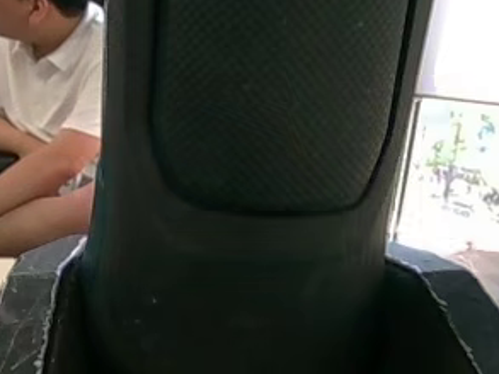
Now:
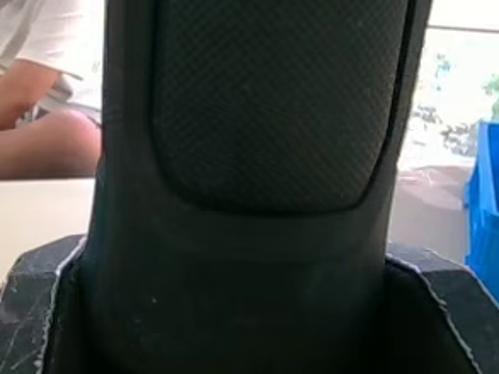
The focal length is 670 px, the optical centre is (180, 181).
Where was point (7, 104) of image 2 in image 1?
[52, 171]
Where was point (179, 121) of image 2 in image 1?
on the gripper
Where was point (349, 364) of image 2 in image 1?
on the gripper
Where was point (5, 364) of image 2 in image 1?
on the gripper
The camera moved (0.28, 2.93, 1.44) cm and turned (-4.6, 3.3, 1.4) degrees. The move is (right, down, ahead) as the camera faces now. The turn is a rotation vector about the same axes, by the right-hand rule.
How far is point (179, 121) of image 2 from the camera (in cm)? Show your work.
Match in image 1: it moves with the camera, so can't triangulate
Depth by eye ≈ 6.2 cm
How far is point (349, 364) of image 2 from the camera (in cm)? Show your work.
Match in image 1: it moves with the camera, so can't triangulate
Depth by eye ≈ 7.7 cm
